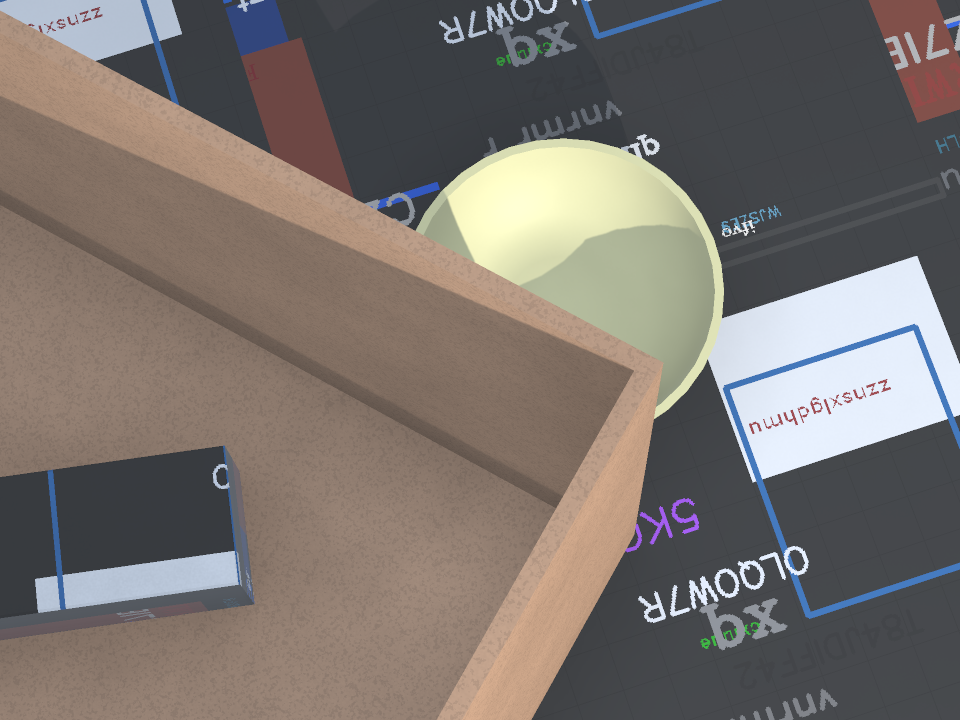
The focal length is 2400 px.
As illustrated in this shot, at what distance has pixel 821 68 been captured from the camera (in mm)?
846

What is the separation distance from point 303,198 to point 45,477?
0.203 meters

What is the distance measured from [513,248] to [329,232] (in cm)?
20.6

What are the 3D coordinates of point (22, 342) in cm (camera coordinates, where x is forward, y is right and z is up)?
(82.5, -15.7, 0.6)

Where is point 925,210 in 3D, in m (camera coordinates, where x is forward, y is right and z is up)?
(0.831, 0.154, 0.052)

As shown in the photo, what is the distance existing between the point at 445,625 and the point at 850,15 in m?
0.260

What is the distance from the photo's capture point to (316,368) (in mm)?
804

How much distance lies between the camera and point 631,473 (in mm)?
669

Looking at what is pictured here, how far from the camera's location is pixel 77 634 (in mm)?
798

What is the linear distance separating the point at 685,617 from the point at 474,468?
0.283 ft

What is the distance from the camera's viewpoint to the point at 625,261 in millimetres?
825

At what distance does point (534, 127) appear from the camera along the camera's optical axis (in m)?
0.844

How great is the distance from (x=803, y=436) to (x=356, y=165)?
0.182m

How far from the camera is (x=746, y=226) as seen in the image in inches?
32.75

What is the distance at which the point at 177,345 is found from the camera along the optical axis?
823 millimetres

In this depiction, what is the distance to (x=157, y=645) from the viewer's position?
0.796 metres

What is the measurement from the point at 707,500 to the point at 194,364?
0.593 ft

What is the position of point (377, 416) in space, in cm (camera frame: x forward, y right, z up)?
(81.5, -3.5, -1.9)
